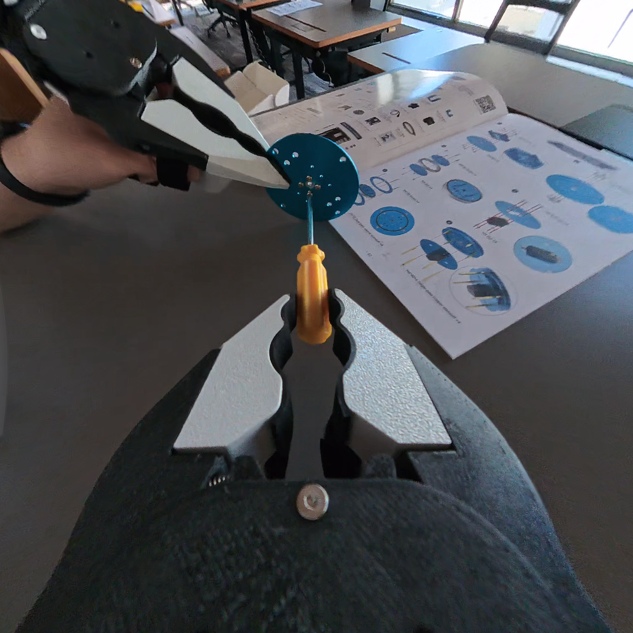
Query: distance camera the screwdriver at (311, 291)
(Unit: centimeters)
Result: approx. 14.1 centimeters
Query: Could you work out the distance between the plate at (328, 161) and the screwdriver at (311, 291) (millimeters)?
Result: approx. 117 millimeters
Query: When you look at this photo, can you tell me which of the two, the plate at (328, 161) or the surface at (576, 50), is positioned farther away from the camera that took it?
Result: the surface at (576, 50)
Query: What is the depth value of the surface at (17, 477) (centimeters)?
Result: approx. 15.7 centimeters
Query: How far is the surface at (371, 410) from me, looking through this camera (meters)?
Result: approx. 0.072 meters
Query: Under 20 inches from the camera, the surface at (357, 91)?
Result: yes
